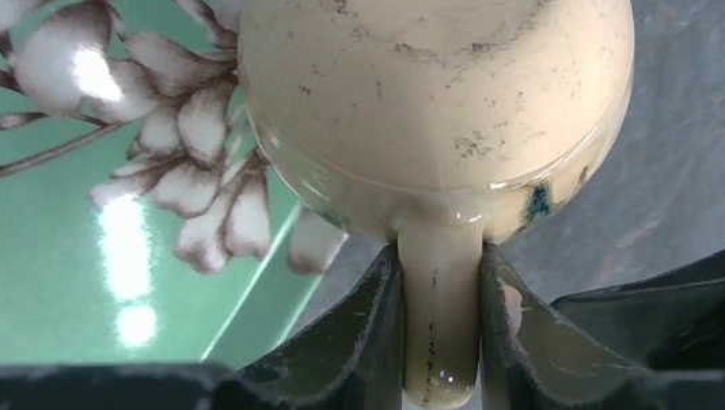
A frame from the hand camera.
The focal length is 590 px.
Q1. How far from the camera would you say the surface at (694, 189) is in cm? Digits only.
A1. 43.5

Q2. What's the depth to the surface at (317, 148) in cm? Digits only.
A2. 11.4

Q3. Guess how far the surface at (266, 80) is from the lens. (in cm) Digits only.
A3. 11.3

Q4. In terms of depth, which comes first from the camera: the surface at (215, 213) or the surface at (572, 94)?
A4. surface at (572, 94)

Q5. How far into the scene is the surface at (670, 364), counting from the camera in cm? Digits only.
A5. 23.3

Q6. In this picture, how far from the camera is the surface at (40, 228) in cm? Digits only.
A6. 17.0

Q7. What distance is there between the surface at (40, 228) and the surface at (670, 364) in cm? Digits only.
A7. 23.1

